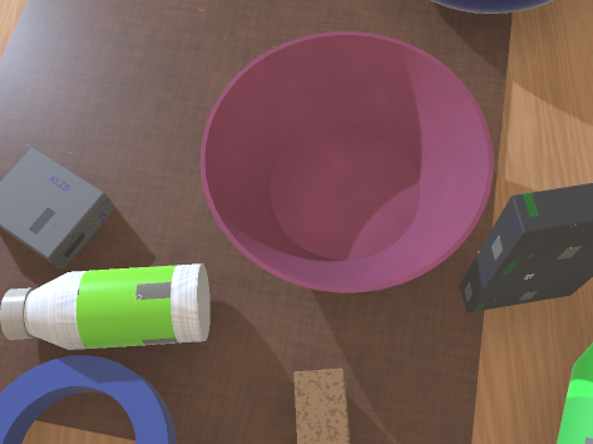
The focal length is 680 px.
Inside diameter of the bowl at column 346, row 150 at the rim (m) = 0.170 metres
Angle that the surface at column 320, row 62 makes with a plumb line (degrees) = 31 deg
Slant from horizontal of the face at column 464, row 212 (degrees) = 60 deg
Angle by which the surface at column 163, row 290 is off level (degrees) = 5 deg
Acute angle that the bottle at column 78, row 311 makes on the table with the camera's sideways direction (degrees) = 3 deg
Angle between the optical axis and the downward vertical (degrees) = 22 deg
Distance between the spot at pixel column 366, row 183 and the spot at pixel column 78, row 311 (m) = 0.198 metres
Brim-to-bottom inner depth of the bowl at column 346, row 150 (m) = 0.055 metres
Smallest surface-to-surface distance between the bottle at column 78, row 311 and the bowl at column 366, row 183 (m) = 0.030 metres
